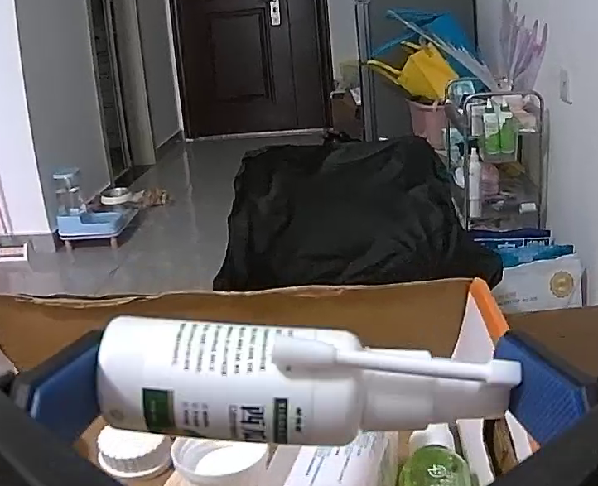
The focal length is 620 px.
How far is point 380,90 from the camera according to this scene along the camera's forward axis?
9.237 feet

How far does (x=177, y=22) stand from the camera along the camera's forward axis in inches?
174.77

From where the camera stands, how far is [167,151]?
172.48 inches

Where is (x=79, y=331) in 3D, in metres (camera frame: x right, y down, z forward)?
(-0.139, 0.058, 0.373)

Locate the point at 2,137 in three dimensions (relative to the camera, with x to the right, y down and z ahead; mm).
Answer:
(-1345, -455, 2543)

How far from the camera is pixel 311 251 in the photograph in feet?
4.617

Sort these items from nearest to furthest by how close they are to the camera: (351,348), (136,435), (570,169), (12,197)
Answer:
(351,348)
(136,435)
(570,169)
(12,197)

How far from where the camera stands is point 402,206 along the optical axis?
4.580ft

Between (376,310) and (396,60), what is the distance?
2.417m

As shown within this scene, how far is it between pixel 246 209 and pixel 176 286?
3.402ft

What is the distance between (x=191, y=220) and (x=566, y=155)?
1894mm

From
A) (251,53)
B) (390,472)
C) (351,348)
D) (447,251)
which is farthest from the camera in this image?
(251,53)

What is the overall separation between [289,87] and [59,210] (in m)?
2.335

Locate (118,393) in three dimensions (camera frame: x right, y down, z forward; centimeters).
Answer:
(-3.8, 3.2, 12.3)

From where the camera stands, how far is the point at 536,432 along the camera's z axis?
11.4 centimetres

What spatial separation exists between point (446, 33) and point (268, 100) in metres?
2.467

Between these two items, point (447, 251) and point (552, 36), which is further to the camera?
point (552, 36)

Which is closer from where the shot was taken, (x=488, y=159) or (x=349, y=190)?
(x=349, y=190)

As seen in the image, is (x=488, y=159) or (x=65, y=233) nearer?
(x=488, y=159)

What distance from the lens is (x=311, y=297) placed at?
351 millimetres

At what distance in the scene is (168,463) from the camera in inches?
12.32

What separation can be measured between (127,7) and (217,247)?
202.6 centimetres

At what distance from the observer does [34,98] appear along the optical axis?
2554 mm
